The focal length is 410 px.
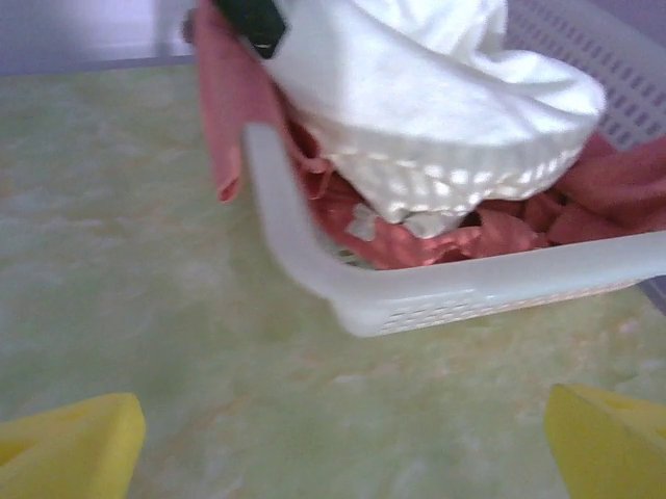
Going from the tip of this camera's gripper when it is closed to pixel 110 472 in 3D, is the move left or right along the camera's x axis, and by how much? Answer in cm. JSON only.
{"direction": "left", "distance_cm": 4.8}

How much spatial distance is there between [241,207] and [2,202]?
16.6 centimetres

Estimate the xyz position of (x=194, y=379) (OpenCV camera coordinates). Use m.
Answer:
(-0.074, 0.068, 0.210)

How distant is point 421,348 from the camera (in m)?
0.230

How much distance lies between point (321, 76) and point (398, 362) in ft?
0.498

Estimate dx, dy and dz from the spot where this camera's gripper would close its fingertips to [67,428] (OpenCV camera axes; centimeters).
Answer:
(-5.1, -0.4, -2.0)

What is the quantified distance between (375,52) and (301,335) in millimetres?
150

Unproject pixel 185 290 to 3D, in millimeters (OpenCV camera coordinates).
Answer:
(-91, 24, 244)

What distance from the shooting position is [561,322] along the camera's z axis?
0.246 m

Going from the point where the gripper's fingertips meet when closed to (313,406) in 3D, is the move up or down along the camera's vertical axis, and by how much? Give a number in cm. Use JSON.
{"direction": "down", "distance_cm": 4.3}

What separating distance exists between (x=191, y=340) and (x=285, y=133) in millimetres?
124

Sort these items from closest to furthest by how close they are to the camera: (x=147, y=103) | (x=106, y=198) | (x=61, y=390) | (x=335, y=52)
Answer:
(x=335, y=52) < (x=61, y=390) < (x=106, y=198) < (x=147, y=103)

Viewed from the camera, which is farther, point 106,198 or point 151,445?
point 106,198

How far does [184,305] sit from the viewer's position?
0.238 metres

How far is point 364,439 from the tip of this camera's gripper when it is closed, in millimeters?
119

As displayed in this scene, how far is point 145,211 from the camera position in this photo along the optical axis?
283mm

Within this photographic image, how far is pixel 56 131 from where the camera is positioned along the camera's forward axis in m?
0.335

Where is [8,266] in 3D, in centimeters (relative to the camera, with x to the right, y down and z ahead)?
(-20.1, 1.0, 24.7)

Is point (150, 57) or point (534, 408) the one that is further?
point (150, 57)

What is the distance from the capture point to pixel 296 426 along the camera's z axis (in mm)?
198

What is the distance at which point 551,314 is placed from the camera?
250mm

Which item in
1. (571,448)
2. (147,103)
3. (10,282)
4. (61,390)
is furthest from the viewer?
(147,103)

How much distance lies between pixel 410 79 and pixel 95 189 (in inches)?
9.47

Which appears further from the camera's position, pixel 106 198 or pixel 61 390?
pixel 106 198

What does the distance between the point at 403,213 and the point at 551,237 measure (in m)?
0.106

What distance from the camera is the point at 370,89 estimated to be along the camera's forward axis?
17.9 cm

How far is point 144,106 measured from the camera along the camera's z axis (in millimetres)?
365
